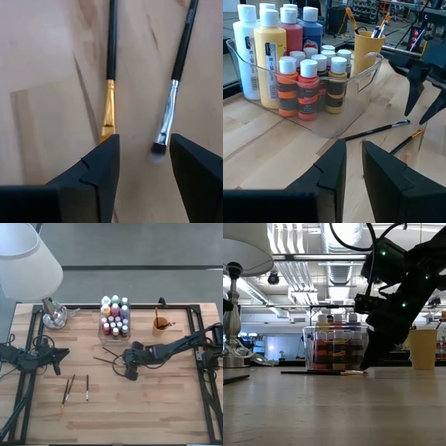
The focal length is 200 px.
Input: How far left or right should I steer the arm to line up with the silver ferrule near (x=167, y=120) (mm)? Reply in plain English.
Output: Relative to the jaws, the side-to-side position of the silver ferrule near (x=167, y=120) is 12 mm to the right.
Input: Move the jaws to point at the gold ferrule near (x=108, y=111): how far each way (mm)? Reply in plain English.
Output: In the wrist camera view, aligning the jaws with the gold ferrule near (x=108, y=111) takes a move of 24 mm to the left and 11 mm up.
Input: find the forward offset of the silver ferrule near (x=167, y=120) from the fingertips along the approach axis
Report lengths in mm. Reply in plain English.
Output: The axial distance from the jaws to the silver ferrule near (x=167, y=120) is 17 mm.
